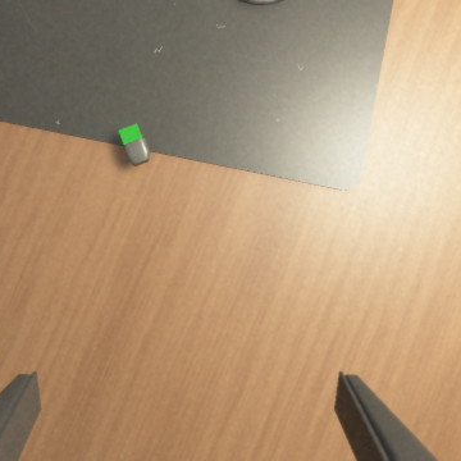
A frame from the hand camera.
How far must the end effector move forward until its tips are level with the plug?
30.3 centimeters
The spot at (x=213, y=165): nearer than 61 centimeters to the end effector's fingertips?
Yes
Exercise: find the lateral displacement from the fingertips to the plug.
Left by 4.6 centimeters
